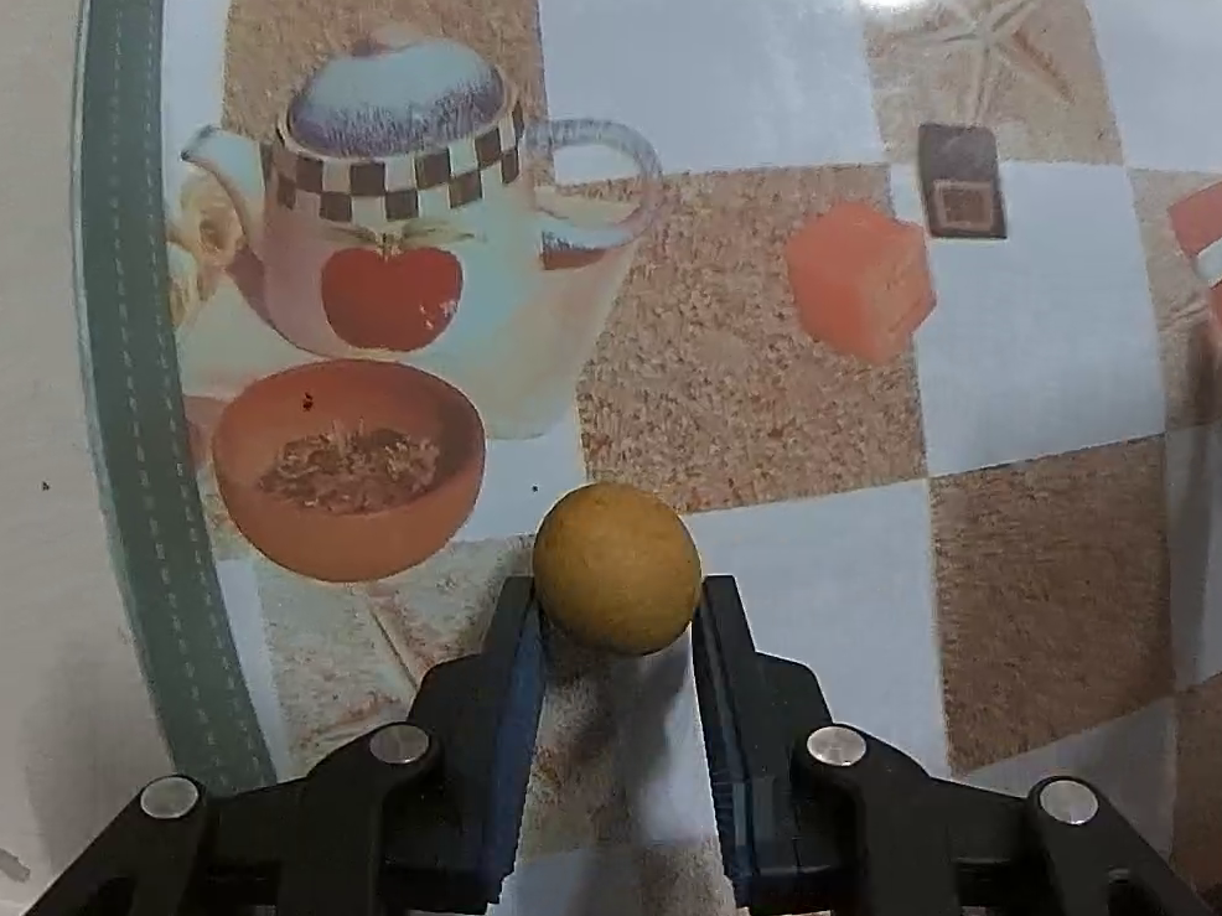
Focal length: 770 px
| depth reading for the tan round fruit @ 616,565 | 10 cm |
